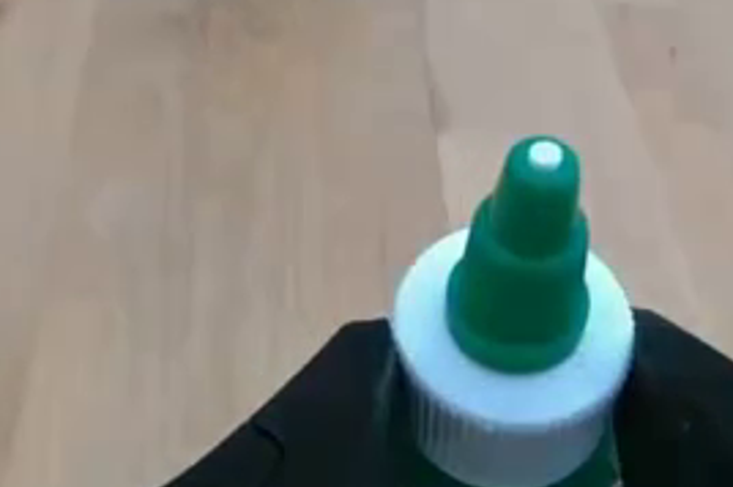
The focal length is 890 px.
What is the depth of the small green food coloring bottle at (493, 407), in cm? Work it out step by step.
Real size ≈ 2.0 cm
Edge pixels: (409, 405), (609, 410)
Size in the image = √((609 − 409)² + (410 − 405)²) = 200 px
Distance from the camera = focal length × real size / size in the image = 890 × 2.0 / 200 = 8.9 cm
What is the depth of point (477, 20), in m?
0.42
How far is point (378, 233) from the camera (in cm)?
32.6
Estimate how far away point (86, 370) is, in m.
0.27
